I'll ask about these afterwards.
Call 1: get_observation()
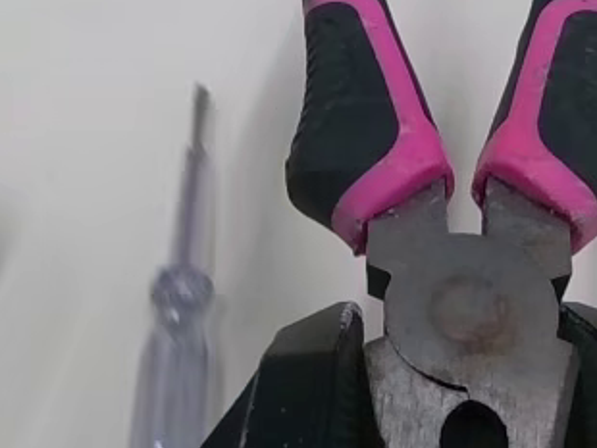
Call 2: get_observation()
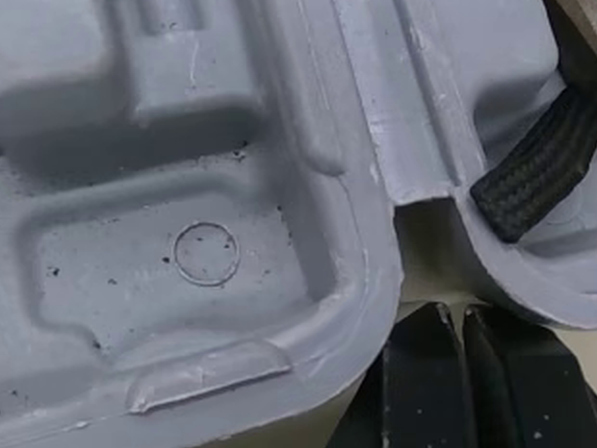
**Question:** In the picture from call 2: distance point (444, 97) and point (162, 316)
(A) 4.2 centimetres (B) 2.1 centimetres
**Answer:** A

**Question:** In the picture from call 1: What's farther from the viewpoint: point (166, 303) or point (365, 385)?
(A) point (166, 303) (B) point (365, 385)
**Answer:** A

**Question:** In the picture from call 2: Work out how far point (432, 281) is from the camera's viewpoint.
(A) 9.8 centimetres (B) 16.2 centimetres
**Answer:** A

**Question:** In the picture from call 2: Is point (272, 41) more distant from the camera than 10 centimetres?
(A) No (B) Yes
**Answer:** A

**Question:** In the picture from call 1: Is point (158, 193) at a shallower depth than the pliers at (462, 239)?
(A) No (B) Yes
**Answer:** A

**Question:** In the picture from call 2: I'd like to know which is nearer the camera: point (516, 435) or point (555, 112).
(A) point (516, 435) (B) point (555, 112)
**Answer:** A

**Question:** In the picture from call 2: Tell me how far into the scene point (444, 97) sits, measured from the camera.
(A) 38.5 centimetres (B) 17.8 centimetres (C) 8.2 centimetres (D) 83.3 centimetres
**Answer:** C

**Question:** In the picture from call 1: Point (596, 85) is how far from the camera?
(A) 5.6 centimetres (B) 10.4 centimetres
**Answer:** B

